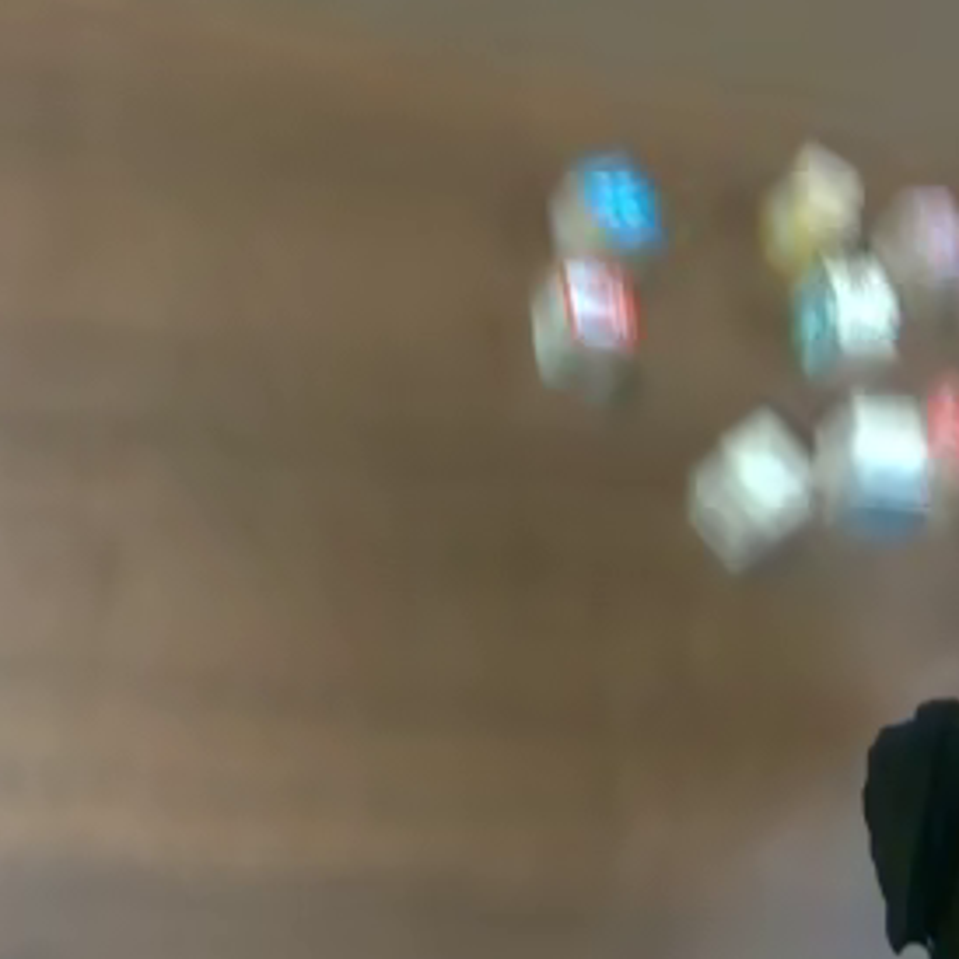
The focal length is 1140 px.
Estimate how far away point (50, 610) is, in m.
0.344
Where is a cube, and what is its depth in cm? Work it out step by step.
Pixel: (747, 491)
Edges: (697, 530), (803, 450)
Size in the image = √((803 - 697)² + (530 - 450)²) = 133 px
True size ≈ 4.9 cm
Depth = focal length · true size / size in the image = 1140 · 4.9 / 133 = 42.0 cm
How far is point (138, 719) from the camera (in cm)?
33.3
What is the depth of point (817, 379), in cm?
48.5
